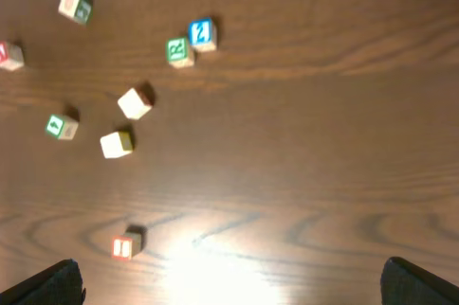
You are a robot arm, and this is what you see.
- the red-edged block at (127, 242) distance (gripper tips) (millimetres): 385
